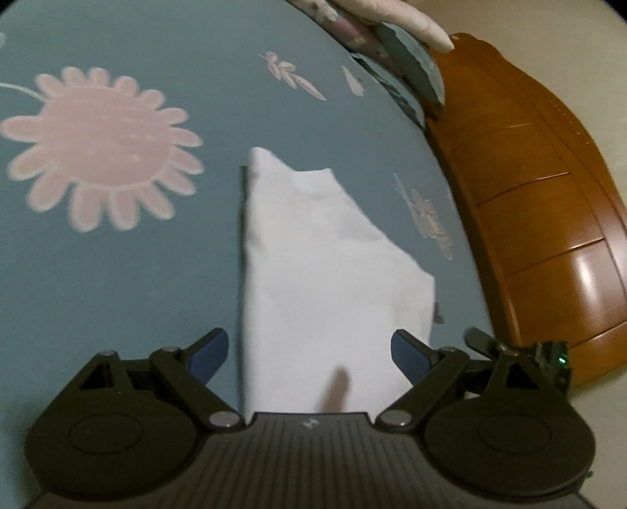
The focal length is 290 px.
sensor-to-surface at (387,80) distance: 84.9 cm
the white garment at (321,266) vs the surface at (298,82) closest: the white garment at (321,266)
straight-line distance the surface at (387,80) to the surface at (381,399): 102.3 cm
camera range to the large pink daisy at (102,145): 12.0 cm
